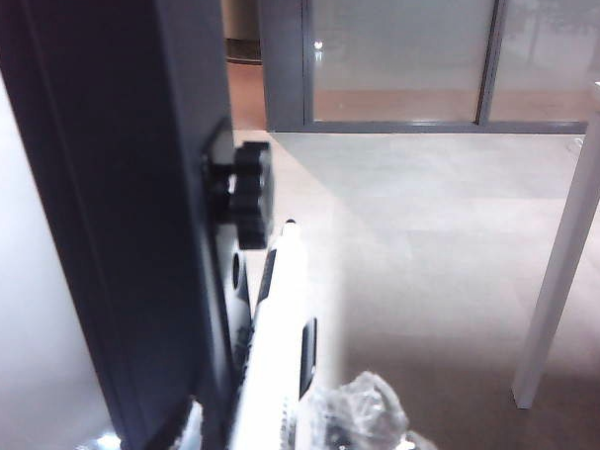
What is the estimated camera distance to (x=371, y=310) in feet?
4.283

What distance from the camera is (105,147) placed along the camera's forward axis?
75 millimetres

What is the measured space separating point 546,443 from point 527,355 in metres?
0.187

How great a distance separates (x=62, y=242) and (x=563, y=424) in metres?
1.205

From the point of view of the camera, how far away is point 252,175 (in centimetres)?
8.7

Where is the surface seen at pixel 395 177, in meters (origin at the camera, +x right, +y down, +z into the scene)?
(0.437, -0.216, 2.046)

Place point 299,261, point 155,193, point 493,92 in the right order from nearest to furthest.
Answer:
1. point 155,193
2. point 299,261
3. point 493,92

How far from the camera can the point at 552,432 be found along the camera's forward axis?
3.262ft

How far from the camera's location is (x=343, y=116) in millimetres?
2343

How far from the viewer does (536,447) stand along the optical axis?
3.170 feet

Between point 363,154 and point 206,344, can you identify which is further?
point 363,154

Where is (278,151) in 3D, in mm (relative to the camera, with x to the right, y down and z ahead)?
(-111, -374, 2296)

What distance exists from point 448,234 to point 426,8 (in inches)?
43.82

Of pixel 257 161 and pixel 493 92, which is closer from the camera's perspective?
pixel 257 161

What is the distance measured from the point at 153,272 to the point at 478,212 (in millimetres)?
1838

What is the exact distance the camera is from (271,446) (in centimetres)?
9.1

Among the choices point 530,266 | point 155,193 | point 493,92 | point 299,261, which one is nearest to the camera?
point 155,193

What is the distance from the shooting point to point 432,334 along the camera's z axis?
1231mm

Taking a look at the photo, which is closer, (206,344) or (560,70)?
(206,344)

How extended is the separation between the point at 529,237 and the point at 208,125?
5.764 feet

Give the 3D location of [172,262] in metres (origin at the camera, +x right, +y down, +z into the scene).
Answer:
(-0.024, 0.007, 0.086)

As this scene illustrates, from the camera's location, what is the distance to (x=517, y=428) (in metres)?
1.004
